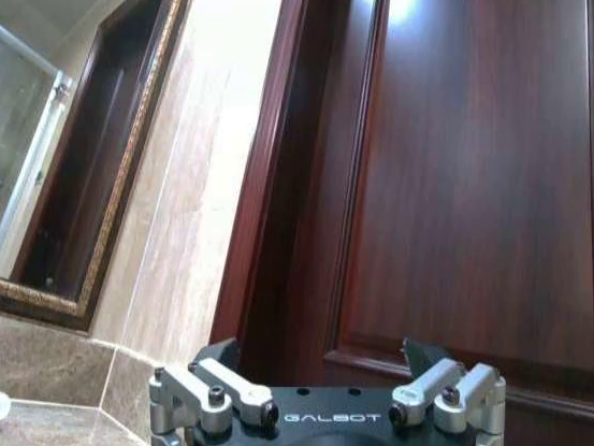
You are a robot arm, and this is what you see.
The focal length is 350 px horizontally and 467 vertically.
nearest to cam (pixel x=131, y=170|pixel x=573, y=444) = pixel x=573, y=444
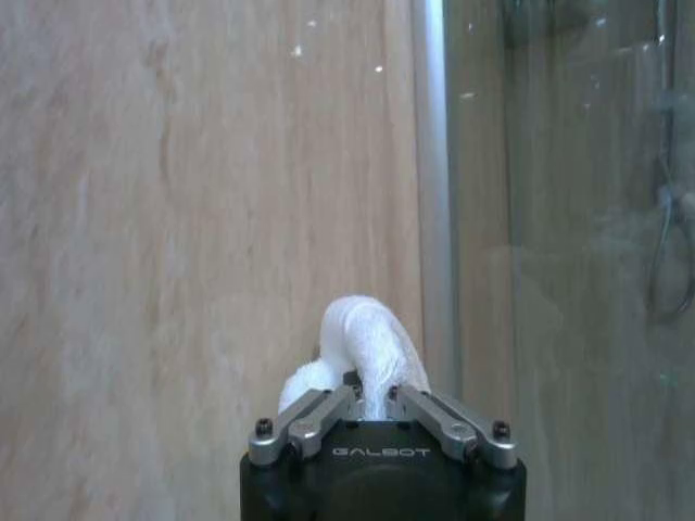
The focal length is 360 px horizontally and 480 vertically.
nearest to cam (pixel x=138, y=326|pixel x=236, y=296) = pixel x=138, y=326
